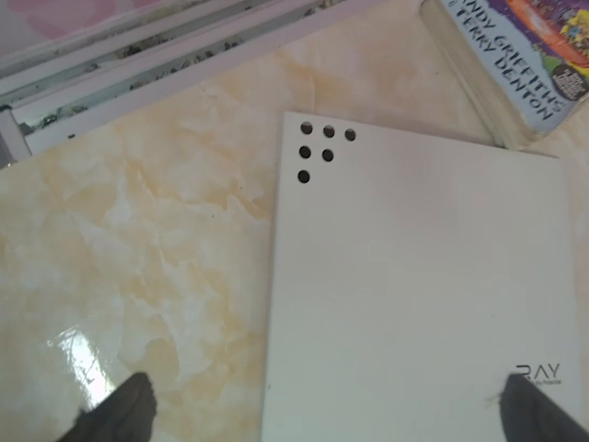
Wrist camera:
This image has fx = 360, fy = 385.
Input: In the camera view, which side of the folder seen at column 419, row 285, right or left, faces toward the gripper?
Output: left
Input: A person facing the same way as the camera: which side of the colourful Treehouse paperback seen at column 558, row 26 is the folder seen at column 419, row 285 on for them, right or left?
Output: left
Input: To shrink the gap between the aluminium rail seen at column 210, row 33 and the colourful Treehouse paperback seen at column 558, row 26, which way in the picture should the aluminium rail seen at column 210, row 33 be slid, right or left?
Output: right
